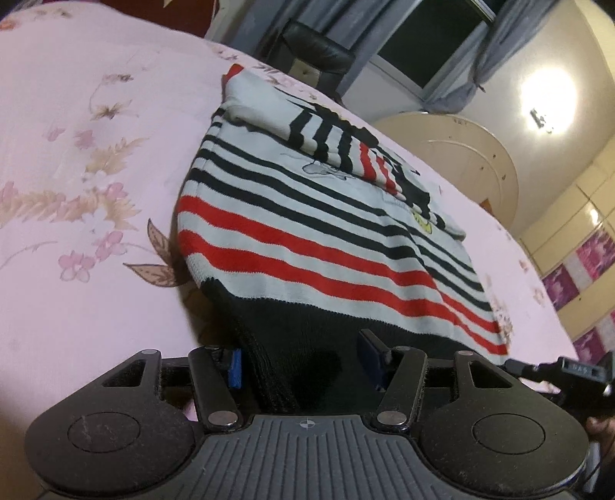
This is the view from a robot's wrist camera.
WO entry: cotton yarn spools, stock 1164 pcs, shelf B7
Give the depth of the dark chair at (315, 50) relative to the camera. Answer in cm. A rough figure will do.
The range from the camera to the dark chair at (315, 50) is 121 cm.
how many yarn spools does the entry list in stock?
1164 pcs
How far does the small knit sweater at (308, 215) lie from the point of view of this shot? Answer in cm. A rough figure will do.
The small knit sweater at (308, 215) sits 22 cm from the camera.
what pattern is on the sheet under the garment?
It has a floral print with small flowers and leaves.
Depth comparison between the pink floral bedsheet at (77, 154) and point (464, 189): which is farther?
Of the pink floral bedsheet at (77, 154) and point (464, 189), the camera is farther from point (464, 189).
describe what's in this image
A black gripper is at a striped knit garment laid on a pale pink floral sheet, with curtains, a dark chair and a bright light in the background.
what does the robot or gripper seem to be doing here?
It seems to be handling or folding a knit garment on a bed.
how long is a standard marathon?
About 42.2 km
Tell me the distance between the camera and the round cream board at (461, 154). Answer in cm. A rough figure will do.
As far as I can tell, the round cream board at (461, 154) is 191 cm from the camera.
